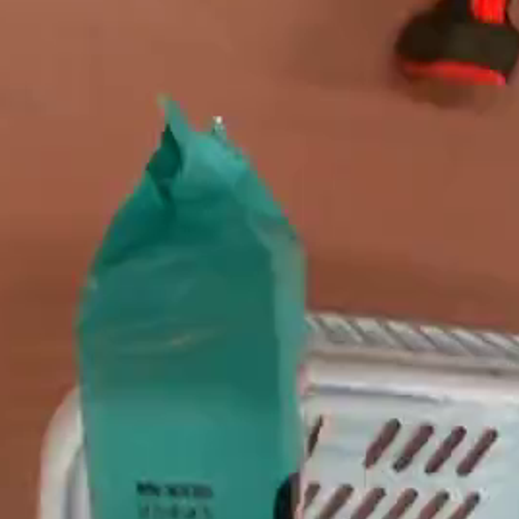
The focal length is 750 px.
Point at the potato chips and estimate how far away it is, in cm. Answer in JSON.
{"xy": [188, 469], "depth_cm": 10.2}
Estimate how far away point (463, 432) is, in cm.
47.7
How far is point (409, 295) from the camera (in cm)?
44.3
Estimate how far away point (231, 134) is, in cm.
40.0
